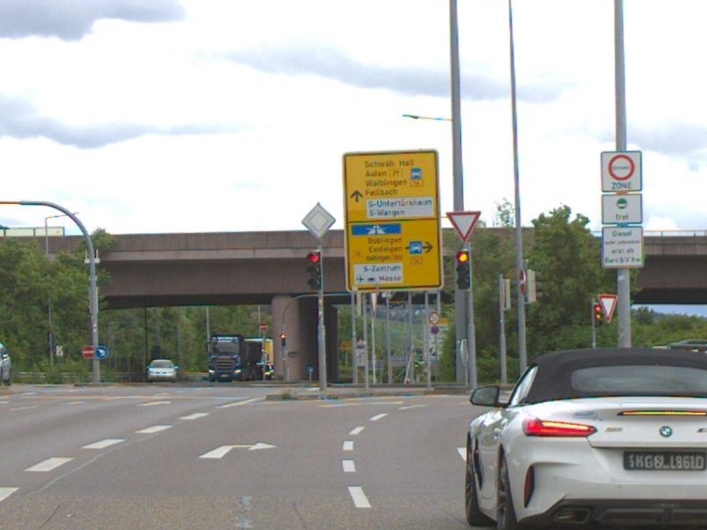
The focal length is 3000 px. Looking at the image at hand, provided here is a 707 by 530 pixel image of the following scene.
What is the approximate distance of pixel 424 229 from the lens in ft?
230

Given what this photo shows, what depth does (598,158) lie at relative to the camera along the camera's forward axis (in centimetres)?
4350

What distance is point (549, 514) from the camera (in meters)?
18.2

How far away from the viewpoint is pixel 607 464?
59.0ft

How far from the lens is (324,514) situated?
2318 centimetres

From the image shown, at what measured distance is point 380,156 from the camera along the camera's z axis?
230 feet

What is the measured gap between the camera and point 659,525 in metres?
18.0

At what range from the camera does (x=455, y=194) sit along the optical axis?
70.1m
